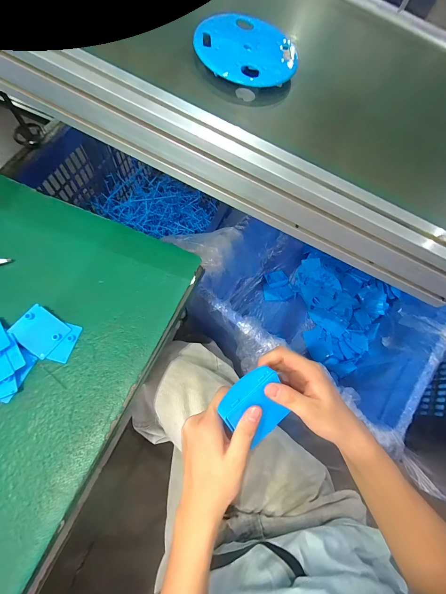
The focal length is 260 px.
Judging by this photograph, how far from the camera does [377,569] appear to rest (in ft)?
1.121

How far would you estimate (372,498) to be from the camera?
0.916 feet

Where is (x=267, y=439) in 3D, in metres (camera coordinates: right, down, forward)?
(0.067, 0.216, 0.400)

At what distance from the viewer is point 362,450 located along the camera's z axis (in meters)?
0.258

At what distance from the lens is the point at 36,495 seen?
0.984 feet

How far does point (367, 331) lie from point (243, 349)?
0.529 m

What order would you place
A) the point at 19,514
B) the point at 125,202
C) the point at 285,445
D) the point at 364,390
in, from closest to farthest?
the point at 19,514 → the point at 285,445 → the point at 364,390 → the point at 125,202

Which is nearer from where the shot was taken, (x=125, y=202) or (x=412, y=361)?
(x=412, y=361)

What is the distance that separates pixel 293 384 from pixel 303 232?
0.197 metres

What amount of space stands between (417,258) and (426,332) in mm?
356

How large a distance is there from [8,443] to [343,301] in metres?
0.877

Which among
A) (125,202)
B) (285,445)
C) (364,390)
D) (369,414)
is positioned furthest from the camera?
(125,202)

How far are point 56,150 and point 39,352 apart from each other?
2.538 feet

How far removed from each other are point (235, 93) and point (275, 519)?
1.881ft

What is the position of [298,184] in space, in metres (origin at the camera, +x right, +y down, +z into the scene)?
(0.090, -0.133, 0.313)

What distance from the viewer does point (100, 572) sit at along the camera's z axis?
2.752ft

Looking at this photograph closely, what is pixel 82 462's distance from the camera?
317 mm

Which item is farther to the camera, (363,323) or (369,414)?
(363,323)

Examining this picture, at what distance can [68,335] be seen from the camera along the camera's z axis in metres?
0.367

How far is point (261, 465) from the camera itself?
38.7 cm

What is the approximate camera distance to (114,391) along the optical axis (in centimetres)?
34.9

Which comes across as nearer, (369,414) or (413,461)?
(369,414)

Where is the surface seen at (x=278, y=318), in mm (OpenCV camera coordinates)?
(183, 70, 865)
